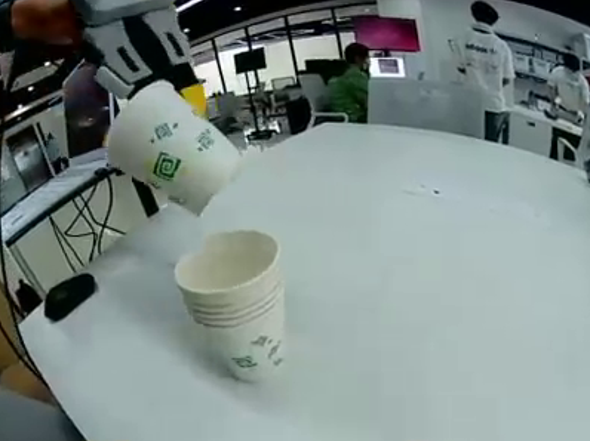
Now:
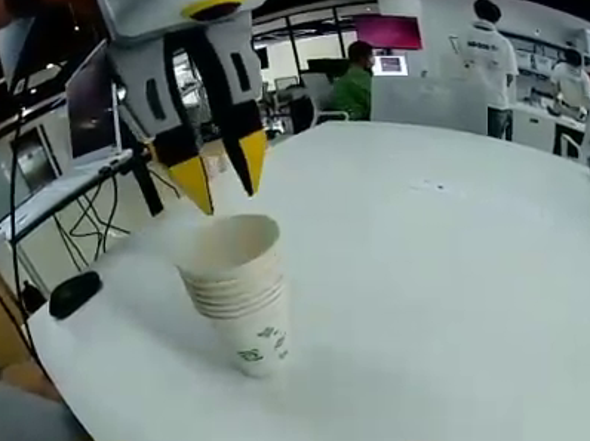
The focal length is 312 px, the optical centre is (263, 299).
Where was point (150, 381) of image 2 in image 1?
[146, 384]
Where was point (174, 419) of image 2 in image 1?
[169, 423]
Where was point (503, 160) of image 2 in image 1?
[499, 164]
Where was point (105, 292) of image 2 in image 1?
[100, 294]
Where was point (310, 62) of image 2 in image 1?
[308, 63]
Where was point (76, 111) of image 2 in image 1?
[72, 110]
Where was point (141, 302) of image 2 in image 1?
[137, 305]
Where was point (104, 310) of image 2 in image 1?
[99, 312]
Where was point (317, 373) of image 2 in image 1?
[312, 378]
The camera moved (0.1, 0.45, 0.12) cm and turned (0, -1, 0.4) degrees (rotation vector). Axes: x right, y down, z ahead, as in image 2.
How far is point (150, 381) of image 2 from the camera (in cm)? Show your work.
Match in image 1: (146, 384)
Lens distortion: too large to triangulate
Depth by eye ≈ 28.2 cm
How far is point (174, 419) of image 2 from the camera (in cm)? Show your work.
Match in image 1: (169, 423)
Lens distortion: too large to triangulate
Depth by eye ≈ 24.5 cm
